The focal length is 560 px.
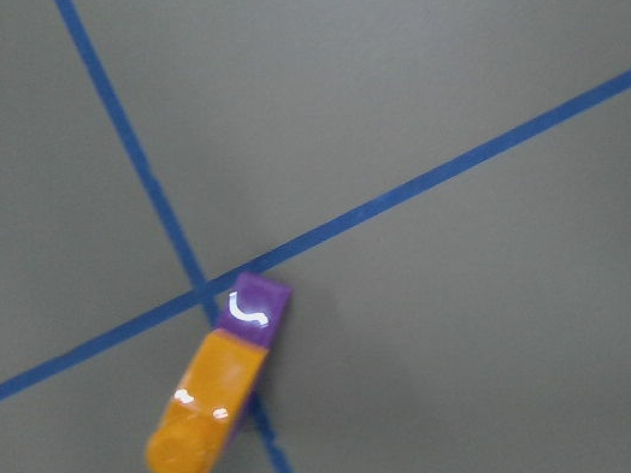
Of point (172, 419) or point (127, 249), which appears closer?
point (172, 419)

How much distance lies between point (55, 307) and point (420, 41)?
0.287 m

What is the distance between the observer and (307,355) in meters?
0.350

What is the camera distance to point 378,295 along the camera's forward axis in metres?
0.346

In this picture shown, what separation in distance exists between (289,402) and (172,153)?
6.85 inches

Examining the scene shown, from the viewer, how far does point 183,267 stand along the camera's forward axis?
1.176 feet

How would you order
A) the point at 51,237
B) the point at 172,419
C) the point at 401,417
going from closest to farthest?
the point at 172,419 < the point at 401,417 < the point at 51,237

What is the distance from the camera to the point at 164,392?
14.10 inches

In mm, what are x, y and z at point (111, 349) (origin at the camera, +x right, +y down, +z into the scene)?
(-129, 72, 362)

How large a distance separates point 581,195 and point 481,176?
0.062m

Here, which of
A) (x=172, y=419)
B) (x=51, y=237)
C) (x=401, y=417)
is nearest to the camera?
(x=172, y=419)

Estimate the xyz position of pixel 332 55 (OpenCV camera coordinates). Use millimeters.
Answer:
(11, -115, 350)

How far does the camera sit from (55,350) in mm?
366

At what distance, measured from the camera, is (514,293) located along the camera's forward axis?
33.8 cm

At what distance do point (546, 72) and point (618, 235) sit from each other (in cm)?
11.0

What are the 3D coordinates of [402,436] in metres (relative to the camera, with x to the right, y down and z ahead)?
(0.054, 0.123, 0.343)

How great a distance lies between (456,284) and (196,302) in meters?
0.163

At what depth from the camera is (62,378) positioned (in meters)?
0.365

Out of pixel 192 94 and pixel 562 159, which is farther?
pixel 192 94

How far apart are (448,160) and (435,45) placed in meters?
0.074

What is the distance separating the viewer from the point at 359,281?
0.347m

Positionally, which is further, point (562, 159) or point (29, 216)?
point (29, 216)

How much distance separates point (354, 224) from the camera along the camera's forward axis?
0.349m
